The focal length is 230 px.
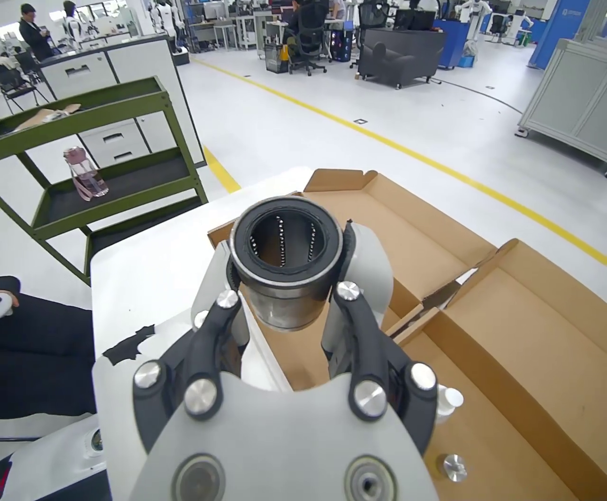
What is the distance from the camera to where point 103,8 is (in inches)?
142.42

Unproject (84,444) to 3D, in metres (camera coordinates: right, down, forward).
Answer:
(-0.467, 0.456, 0.447)

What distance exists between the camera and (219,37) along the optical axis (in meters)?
4.972

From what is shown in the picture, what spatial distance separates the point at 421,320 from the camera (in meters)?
0.293

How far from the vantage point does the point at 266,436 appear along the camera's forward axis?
0.050 metres

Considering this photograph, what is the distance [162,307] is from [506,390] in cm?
53.1

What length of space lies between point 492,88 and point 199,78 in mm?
4485

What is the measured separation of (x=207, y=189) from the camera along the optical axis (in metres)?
1.686

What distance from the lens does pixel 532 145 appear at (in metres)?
1.811

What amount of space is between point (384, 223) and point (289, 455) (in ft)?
1.558

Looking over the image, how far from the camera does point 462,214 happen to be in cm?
133.4

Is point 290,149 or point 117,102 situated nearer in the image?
point 117,102

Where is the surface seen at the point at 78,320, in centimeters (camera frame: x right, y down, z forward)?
(-57.5, 21.6, 57.6)

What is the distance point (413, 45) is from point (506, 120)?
4.528 ft

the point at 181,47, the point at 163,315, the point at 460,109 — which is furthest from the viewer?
the point at 181,47

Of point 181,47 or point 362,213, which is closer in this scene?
point 362,213

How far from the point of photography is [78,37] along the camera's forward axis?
10.833 ft

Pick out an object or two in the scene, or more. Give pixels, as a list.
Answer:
- linear bearing [287, 236]
